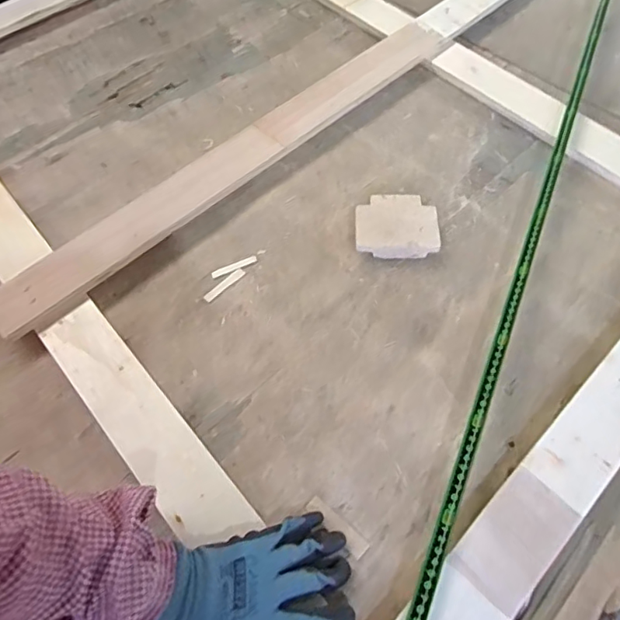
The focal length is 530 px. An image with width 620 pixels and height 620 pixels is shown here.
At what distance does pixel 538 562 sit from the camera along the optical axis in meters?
0.47

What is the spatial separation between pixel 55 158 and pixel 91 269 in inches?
9.93

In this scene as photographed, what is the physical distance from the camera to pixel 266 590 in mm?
467

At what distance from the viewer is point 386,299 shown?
0.65m

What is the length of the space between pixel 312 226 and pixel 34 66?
586 mm

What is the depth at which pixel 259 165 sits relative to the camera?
72.4 centimetres

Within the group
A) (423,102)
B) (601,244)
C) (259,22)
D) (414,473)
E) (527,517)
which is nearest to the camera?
(527,517)

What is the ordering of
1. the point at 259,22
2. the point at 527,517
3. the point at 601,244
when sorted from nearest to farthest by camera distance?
the point at 527,517, the point at 601,244, the point at 259,22

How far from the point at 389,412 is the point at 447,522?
5.07 inches

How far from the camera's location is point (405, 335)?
24.52 inches

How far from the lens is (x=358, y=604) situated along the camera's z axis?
1.624 feet

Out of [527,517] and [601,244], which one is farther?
[601,244]

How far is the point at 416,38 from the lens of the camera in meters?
0.85

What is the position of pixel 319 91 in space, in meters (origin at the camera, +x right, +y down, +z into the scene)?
(0.016, -0.333, 0.791)

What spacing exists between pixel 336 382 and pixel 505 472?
0.20 metres

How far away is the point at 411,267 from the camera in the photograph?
66.9 cm

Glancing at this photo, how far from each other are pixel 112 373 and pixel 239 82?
529 mm

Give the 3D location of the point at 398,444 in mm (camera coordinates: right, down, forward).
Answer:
(94, 142, 561)

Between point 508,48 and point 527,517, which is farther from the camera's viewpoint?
point 508,48

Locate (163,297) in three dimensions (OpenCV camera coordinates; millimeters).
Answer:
(-183, -17, 669)

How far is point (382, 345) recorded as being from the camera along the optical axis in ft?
2.03

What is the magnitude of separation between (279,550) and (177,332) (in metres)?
0.28

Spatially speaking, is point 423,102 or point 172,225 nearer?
point 172,225
